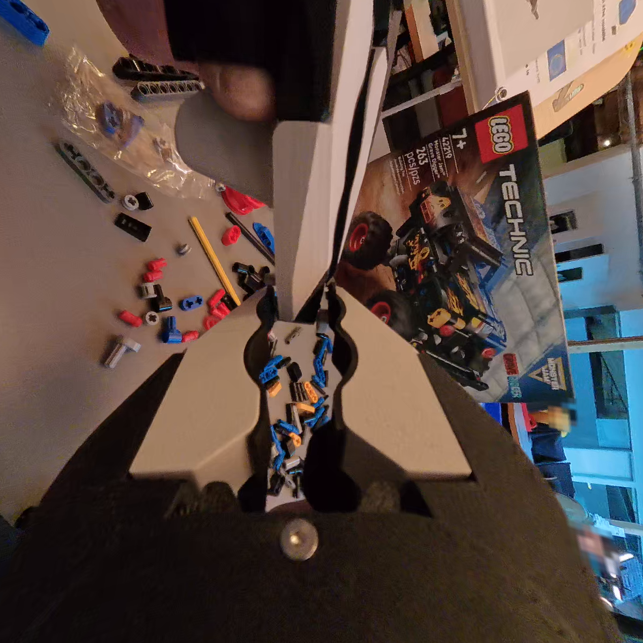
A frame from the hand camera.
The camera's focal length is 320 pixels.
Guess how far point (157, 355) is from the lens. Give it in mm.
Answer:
The depth is 170 mm.
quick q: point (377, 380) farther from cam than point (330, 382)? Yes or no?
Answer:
no
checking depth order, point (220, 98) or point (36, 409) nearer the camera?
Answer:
Point (220, 98) sits closer.
